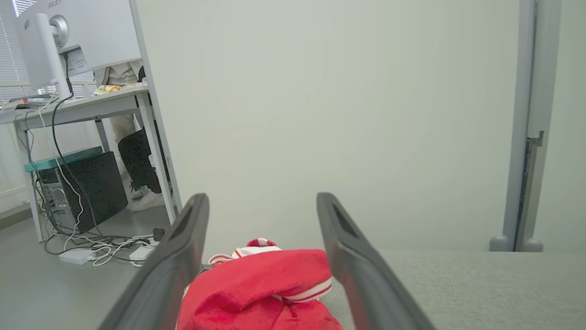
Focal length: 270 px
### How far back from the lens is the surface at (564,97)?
Approximately 23.6 in

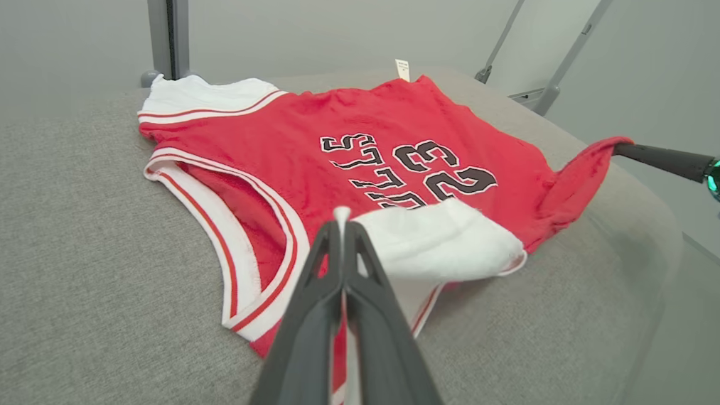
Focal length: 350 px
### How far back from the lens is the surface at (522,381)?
Approximately 9.0 in

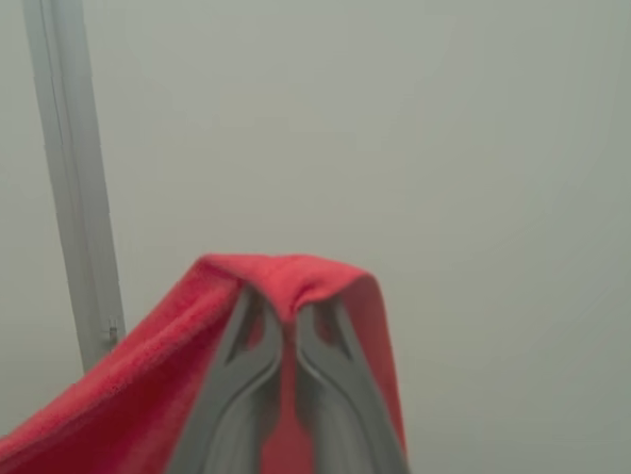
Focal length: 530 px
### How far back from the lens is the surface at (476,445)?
Approximately 20.6 in

